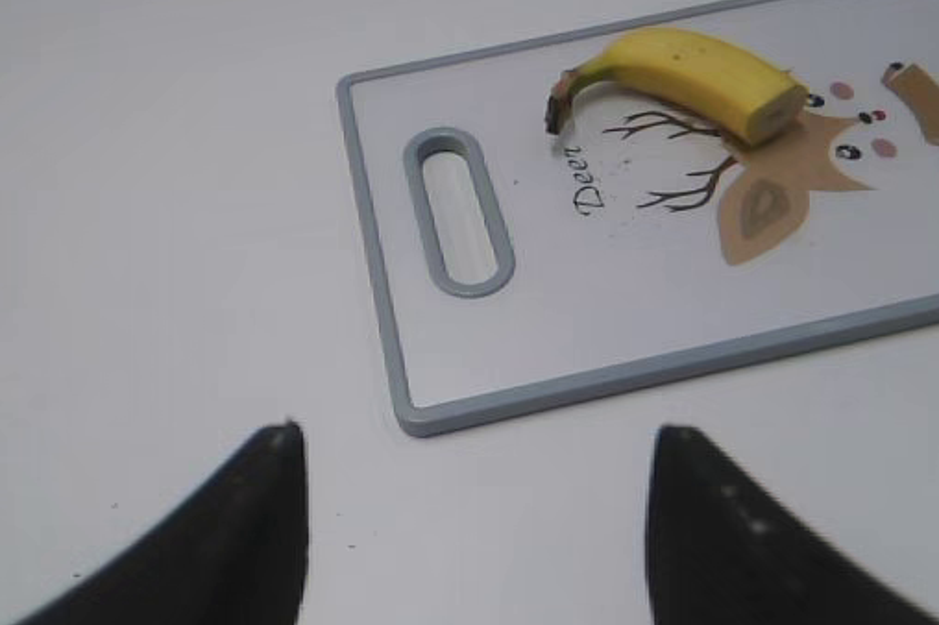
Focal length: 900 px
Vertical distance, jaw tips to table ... 222 millimeters
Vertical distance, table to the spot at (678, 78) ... 26 millimeters
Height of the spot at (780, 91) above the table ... 37 millimeters
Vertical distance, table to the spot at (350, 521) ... 0 millimeters
